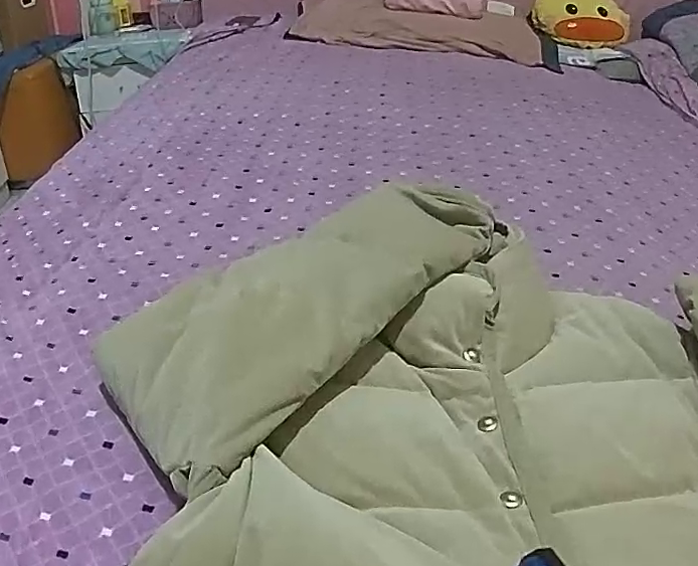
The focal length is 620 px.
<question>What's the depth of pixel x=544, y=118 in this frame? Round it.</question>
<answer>Approximately 116 cm.</answer>
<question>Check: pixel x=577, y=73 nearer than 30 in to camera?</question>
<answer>No</answer>
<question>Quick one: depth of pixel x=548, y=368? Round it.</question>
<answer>Approximately 51 cm.</answer>
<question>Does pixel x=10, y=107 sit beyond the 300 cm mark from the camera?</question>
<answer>No</answer>
